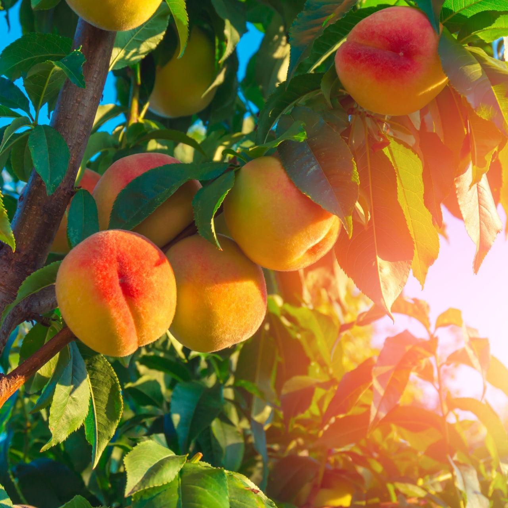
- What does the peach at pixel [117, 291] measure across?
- 68 mm
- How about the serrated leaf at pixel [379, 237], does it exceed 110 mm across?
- no
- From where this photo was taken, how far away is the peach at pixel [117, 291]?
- 420 mm
